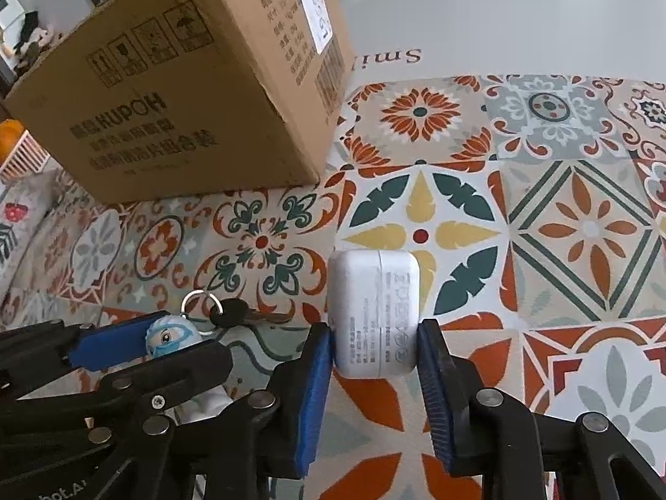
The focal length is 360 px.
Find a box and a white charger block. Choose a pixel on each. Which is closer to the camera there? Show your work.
Box: pixel (204, 80), depth ≈ 14.3 cm
White charger block: pixel (372, 286), depth ≈ 11.0 cm
Depths: 11.0 < 14.3
Closer: white charger block
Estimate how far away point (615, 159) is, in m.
0.179
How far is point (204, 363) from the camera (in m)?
0.116
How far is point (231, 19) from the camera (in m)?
0.118
